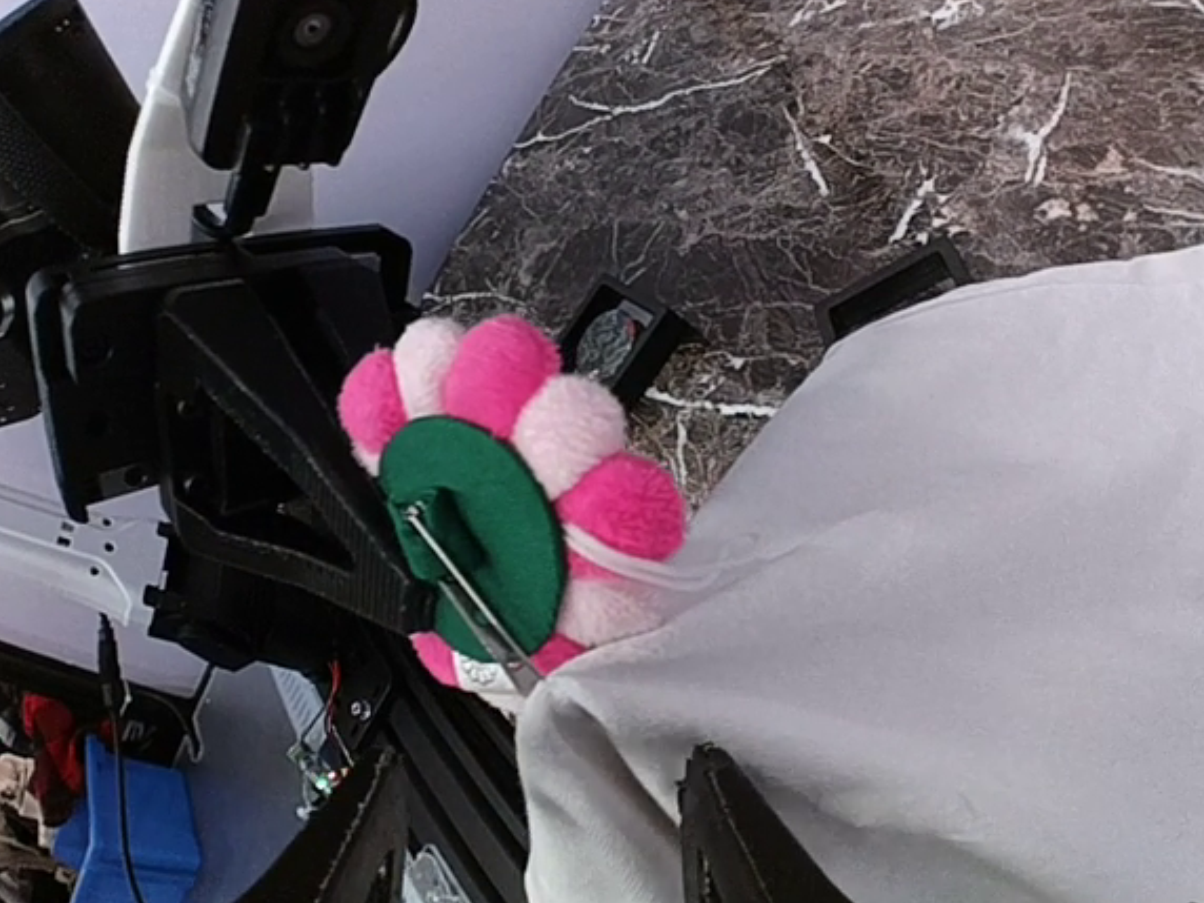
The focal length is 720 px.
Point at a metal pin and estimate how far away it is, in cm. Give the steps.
Location: (459, 592)
Edges: (405, 515), (532, 690)
Span in pixels = √((532 - 405)² + (690 - 515)²) = 216 px
Actual span ≈ 3.4 cm
Depth = focal length × actual span / span in pixels = 720 × 3.4 / 216 = 11.3 cm
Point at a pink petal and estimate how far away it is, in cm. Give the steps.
Location: (506, 360)
Edges: (463, 420), (532, 327)
Span in pixels = √((532 - 463)² + (420 - 327)²) = 116 px
Actual span ≈ 1.7 cm
Depth = focal length × actual span / span in pixels = 720 × 1.7 / 116 = 10.6 cm
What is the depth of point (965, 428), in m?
0.208
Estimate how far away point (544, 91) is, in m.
0.670
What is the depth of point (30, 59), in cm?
14.7
